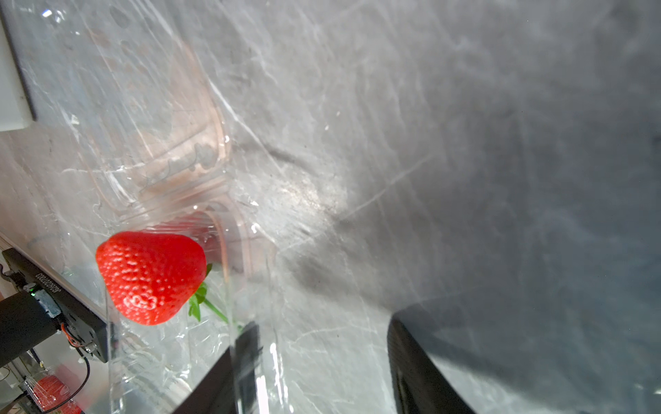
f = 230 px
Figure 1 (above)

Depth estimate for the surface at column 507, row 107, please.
approximately 57mm
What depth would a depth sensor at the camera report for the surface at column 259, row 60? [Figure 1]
approximately 79mm
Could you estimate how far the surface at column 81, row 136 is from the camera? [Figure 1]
approximately 143mm
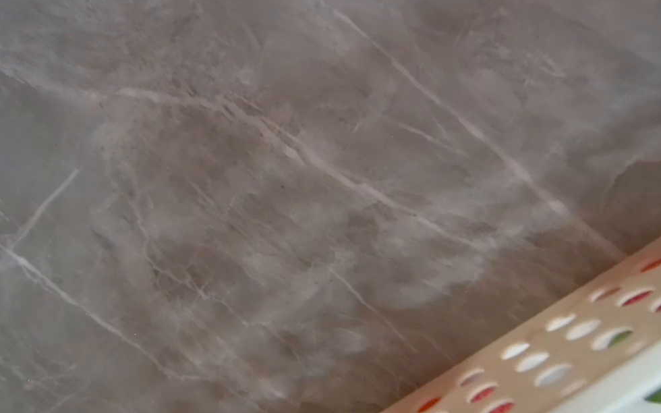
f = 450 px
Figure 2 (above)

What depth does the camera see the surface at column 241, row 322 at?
approximately 165mm
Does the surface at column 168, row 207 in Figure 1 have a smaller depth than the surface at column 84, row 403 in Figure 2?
yes
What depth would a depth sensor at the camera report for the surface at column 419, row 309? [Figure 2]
approximately 159mm
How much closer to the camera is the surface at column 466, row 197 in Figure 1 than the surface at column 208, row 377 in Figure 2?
97mm
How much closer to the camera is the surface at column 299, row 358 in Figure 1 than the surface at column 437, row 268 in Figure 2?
30mm
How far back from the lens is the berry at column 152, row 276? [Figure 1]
approximately 101mm
